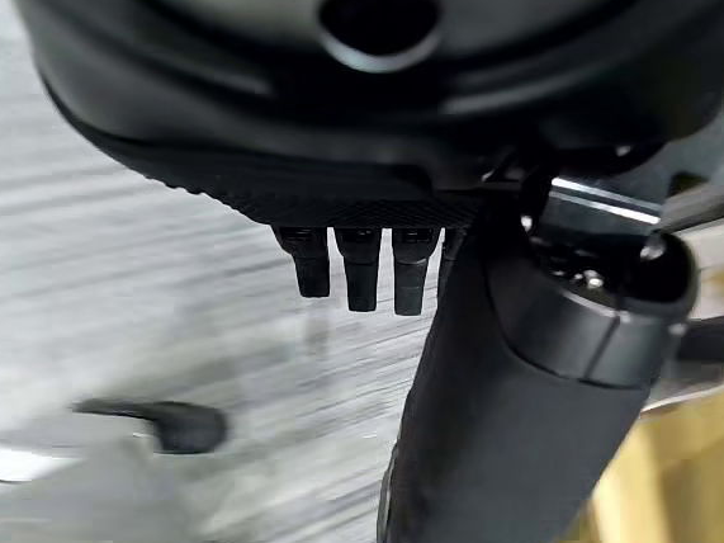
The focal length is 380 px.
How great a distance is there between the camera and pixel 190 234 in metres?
0.535

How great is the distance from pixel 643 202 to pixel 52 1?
0.076 meters

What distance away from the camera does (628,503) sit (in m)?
0.337

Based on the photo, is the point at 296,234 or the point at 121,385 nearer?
the point at 296,234

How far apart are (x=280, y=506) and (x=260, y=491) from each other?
3.7cm

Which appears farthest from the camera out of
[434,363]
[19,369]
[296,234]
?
[19,369]

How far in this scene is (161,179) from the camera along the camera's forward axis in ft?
0.233

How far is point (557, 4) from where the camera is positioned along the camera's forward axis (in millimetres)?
40

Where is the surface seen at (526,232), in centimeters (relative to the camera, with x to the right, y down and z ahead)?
(2.4, -0.6, 5.4)

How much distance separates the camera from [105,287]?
0.504 meters

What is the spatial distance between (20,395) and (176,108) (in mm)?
588

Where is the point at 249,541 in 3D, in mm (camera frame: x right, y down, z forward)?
(-154, 369, 522)

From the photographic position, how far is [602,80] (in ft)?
0.142

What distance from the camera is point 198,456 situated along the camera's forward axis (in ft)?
1.682

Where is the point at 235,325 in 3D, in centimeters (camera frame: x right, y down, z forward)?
(-17.0, 7.4, 53.4)

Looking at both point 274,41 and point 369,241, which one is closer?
point 274,41

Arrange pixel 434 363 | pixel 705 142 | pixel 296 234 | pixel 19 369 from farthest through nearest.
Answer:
pixel 19 369 → pixel 296 234 → pixel 434 363 → pixel 705 142

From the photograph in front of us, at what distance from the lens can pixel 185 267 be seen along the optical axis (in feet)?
1.734

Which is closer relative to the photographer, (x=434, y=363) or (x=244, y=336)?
(x=434, y=363)

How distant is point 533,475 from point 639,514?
1.395 ft

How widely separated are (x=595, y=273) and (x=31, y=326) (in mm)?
610

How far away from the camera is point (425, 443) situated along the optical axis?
69mm

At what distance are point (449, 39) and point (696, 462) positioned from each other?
536mm
